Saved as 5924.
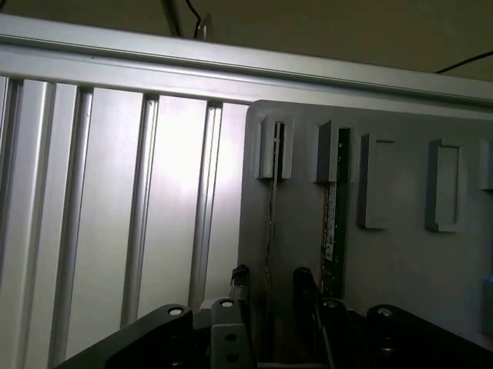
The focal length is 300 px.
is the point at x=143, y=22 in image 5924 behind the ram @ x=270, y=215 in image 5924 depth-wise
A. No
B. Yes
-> B
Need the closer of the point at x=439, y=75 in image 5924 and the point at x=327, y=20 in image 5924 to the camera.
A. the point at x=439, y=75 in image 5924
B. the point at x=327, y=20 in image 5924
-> A
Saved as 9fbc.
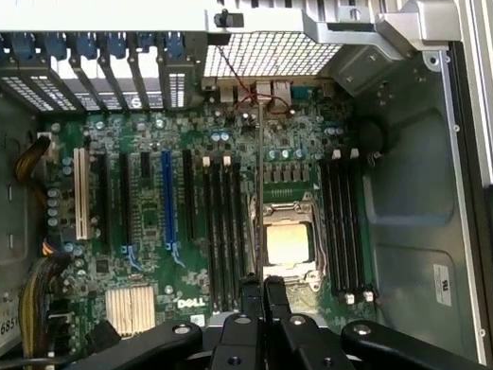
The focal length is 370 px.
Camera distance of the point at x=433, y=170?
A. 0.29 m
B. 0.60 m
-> A
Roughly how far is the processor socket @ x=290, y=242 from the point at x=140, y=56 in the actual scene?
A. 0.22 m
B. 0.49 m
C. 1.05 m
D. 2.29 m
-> A
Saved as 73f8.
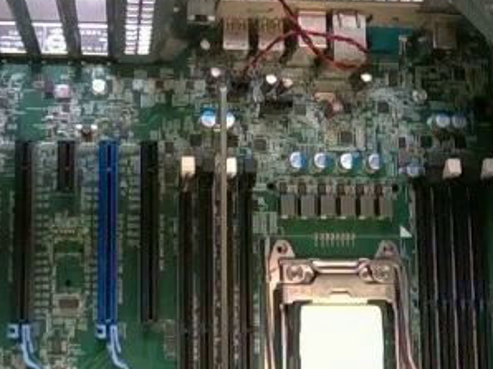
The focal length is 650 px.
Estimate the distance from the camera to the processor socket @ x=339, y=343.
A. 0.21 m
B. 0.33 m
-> B
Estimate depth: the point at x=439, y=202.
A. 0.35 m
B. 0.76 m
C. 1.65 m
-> A
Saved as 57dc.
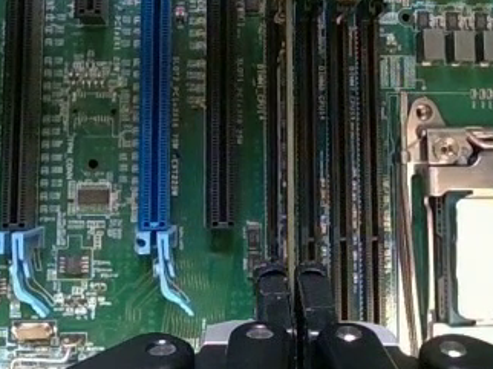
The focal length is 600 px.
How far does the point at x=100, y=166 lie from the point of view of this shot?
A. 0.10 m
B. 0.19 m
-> B
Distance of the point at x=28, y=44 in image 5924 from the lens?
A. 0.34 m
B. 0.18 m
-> B
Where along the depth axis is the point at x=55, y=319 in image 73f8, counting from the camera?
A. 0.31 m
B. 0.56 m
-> A
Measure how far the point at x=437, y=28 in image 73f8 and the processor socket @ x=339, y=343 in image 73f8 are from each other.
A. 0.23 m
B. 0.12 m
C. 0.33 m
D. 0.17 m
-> D
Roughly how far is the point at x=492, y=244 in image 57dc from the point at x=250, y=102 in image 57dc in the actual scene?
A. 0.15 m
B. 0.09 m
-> B
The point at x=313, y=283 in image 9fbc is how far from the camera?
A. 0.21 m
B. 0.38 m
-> B
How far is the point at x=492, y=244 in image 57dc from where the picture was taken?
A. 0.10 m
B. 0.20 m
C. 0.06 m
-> B
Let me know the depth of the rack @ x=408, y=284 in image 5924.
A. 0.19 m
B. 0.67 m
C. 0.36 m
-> A
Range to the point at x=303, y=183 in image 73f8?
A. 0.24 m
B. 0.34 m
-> B
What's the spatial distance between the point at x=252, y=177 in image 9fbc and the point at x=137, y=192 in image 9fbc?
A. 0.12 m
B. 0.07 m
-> A
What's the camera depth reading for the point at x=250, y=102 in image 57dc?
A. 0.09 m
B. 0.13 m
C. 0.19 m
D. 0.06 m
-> C
